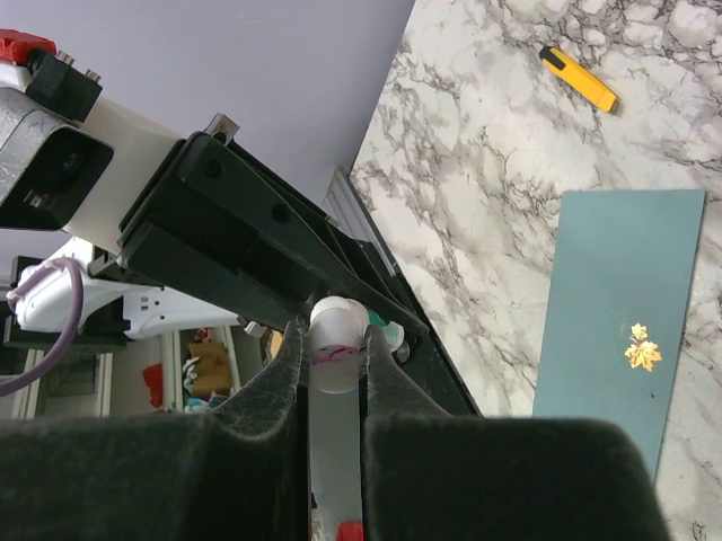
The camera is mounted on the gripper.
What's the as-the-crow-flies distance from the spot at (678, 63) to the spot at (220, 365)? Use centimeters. 243
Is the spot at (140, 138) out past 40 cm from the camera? no
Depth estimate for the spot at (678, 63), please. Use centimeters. 30
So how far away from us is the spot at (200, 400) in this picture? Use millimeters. 2202
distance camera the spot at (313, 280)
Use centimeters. 20
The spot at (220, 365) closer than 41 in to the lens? no
